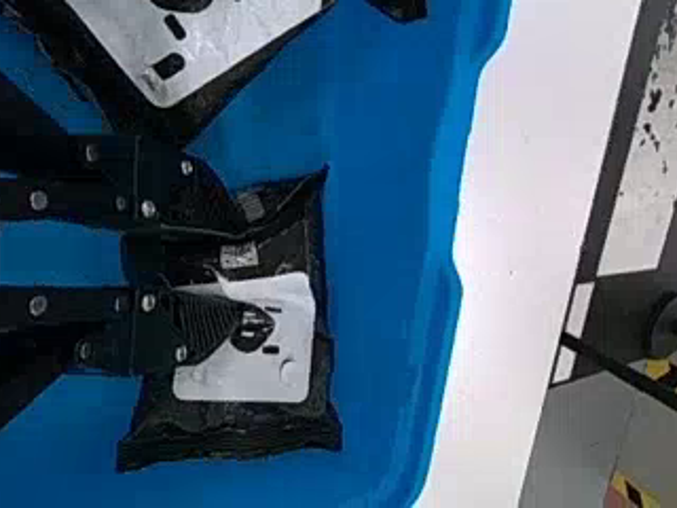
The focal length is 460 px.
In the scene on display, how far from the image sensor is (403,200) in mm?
182

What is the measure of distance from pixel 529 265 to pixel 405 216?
13.5 centimetres

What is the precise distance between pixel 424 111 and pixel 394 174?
29 mm

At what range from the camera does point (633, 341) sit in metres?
1.752

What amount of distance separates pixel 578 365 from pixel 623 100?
37.59 inches

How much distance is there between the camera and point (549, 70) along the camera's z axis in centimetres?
24.0

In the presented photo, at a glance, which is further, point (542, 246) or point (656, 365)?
point (656, 365)

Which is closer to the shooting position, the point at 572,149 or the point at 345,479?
the point at 345,479

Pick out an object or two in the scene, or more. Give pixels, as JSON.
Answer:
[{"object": "crinkled packet", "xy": [250, 418]}]

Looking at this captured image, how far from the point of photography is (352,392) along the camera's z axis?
226 millimetres

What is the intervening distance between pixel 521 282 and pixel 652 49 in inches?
58.02

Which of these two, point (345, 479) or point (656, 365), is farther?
point (656, 365)

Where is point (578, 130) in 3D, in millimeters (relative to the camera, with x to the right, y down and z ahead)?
(144, -74, 260)

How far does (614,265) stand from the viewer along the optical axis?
1550mm

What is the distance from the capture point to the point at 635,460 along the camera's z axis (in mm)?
2058

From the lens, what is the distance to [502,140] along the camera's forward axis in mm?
241

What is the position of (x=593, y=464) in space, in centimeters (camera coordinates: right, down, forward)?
(112.3, 93.2, 191.0)

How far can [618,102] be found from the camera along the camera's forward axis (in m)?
1.316
